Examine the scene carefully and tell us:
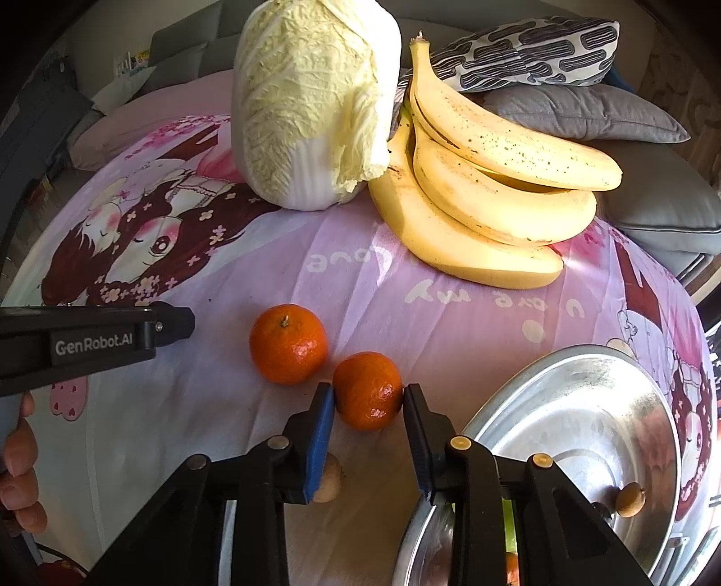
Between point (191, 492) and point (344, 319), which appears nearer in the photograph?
point (191, 492)

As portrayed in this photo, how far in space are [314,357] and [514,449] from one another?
0.121 m

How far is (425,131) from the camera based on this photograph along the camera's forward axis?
0.149 m

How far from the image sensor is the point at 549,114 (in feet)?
0.924

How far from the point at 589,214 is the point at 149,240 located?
1.217 ft

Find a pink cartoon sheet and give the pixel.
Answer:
(450, 315)

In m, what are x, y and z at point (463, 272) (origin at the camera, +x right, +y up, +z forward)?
(0.065, 0.031, 0.176)

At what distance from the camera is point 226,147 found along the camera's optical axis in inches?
10.45

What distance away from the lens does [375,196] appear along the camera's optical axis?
0.173m

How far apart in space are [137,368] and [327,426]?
0.467ft

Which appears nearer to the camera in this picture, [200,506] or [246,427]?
[200,506]

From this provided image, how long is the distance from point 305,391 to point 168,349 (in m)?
0.097

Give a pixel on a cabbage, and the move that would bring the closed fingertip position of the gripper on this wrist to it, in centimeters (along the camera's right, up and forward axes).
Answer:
(315, 103), offset (-2.6, 14.5, -2.2)

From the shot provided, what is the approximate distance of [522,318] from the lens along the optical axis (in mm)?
168

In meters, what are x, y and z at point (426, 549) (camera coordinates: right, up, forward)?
(0.028, -0.106, 0.092)

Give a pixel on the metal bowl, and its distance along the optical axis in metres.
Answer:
[586, 405], 0.135 metres

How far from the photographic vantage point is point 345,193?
18.8cm

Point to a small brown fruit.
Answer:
(631, 498)

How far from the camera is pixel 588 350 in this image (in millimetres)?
122

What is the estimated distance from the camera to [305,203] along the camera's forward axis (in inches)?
7.33
